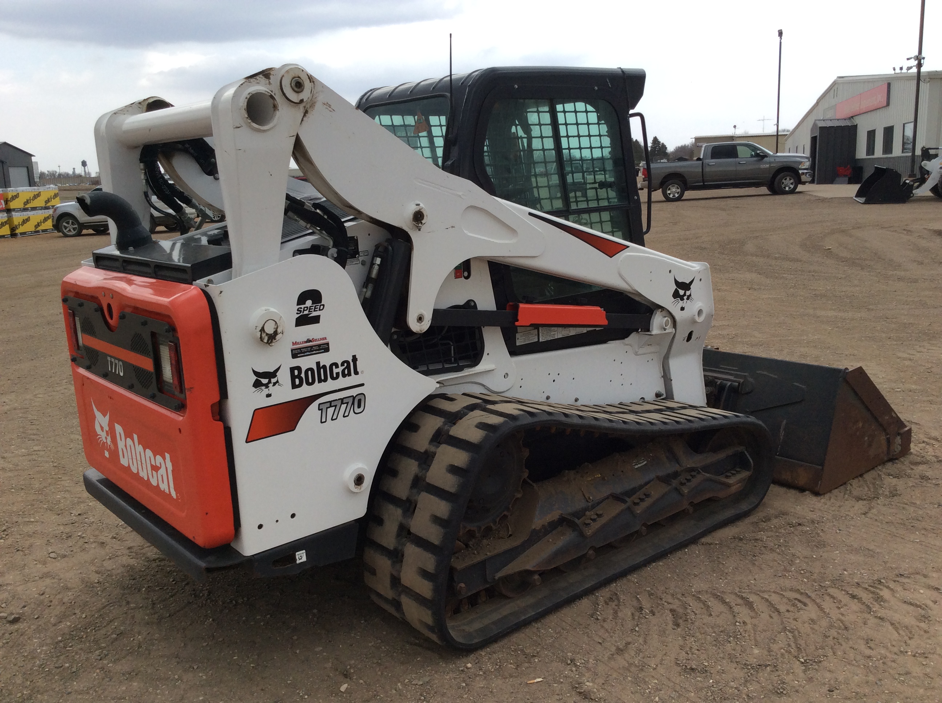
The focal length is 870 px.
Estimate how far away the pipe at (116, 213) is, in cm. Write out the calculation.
Edge pixels: (92, 191), (142, 246)
Actual span ≈ 30.3 cm
Apparent span = √((142 - 92)² + (246 - 191)²) = 74 px
Depth = focal length × actual span / apparent span = 870 × 30.3 / 74 = 356.2 cm
